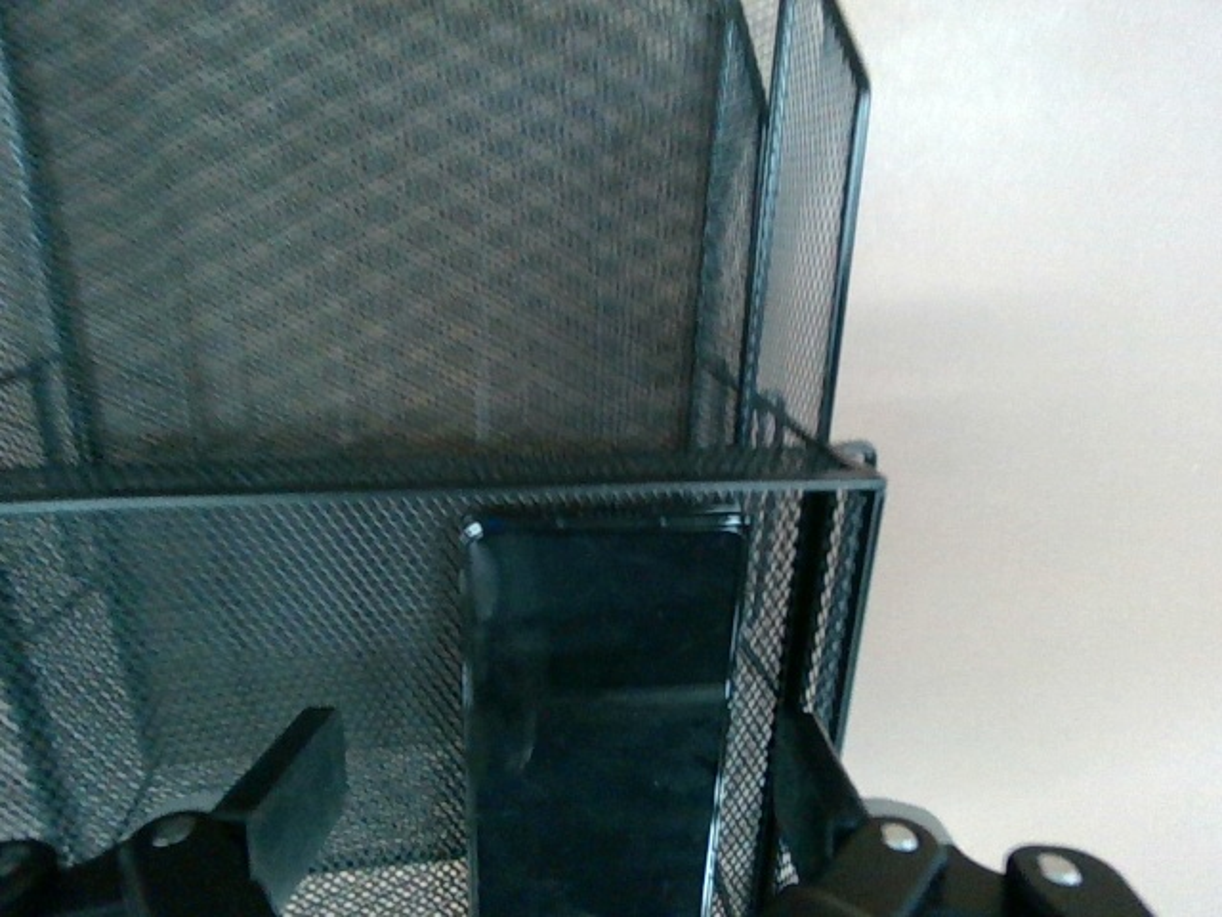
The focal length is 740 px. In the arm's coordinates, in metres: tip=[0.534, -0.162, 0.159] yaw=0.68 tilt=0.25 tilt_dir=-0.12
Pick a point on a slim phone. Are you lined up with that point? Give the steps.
Slim phone: pixel (604, 616)
Going straight down, the gripper lands at: (554, 667)
Offset right in the image ≈ 0.014 m
Offset up in the image ≈ 0.014 m
Image right, in the arm's axes = (cos(yaw), sin(yaw)) = (cos(0.68), sin(0.68)) = (0.778, 0.629)
Image up, in the arm's axes = (-sin(yaw), cos(yaw)) = (-0.629, 0.778)
Move = offset right × image right + offset up × image up = 0.014 × (0.778, 0.629) + 0.014 × (-0.629, 0.778) = (0.002, 0.020) m
Target = tip + move = (0.534, -0.162) + (0.002, 0.020) = (0.536, -0.142) m
Length of the move = √(0.002² + 0.020²) = 0.02010 m
Lined up (within 0.02 m)? 0.02010 ≥ 0.02, so no
